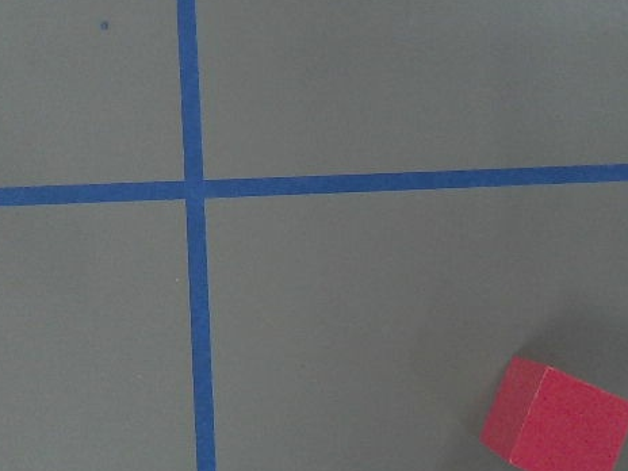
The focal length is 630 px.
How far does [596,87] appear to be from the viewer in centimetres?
36.3

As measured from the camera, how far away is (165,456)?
34.2 cm

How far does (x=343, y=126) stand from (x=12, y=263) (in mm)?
195

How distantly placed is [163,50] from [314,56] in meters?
0.08

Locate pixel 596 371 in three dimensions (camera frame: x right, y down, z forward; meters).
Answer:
(0.162, 0.078, 0.350)

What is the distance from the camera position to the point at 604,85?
1.190 feet

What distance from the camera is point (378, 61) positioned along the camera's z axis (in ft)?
1.18

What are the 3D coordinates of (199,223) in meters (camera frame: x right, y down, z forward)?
(-0.063, -0.006, 0.352)

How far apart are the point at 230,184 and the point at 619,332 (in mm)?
238

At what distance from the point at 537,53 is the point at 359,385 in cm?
21.7

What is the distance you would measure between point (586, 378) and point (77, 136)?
316 millimetres

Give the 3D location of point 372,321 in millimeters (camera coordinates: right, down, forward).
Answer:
(33, 48, 350)

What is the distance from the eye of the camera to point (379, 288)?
0.35 metres

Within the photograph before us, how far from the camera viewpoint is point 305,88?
359 mm

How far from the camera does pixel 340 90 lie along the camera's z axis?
14.14 inches

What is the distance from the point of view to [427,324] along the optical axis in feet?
1.15

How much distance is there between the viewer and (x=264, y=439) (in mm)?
344
